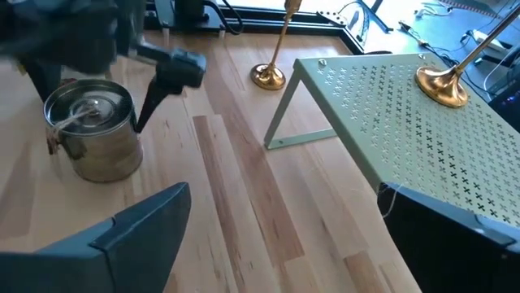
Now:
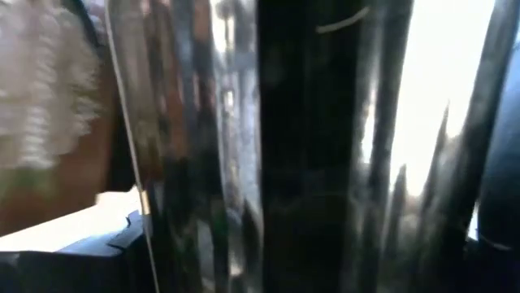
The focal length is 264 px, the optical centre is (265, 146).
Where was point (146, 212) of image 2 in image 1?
moved
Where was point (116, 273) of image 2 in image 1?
on the gripper
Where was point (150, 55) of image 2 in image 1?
out of view
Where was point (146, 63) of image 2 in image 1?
out of view
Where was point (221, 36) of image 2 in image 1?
out of view
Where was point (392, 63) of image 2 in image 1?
out of view
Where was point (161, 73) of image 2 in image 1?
out of view
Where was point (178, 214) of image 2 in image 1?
on the gripper
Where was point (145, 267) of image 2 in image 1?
on the gripper
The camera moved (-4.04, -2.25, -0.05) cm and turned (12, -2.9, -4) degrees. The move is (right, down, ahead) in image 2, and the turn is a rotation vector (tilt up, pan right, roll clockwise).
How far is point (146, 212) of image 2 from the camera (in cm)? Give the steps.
In image 1: it moved, so can't triangulate
Estimated depth ≈ 6.4 cm
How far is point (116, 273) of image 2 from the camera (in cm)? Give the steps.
In image 1: it moves with the camera, so can't triangulate
Estimated depth ≈ 5.4 cm
